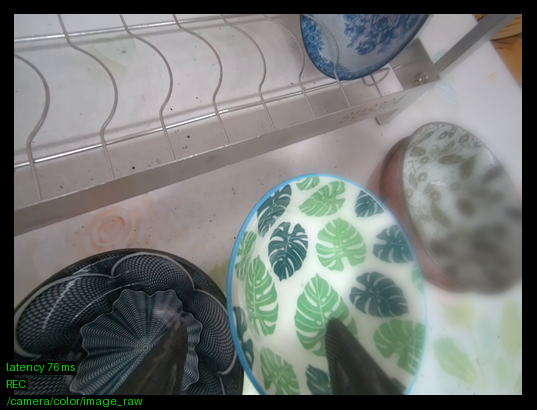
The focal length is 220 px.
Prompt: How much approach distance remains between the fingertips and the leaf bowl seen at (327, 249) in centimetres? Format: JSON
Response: {"answer_cm": 7.9}

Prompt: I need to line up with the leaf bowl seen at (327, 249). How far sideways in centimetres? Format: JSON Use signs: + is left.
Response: {"left_cm": -5.5}

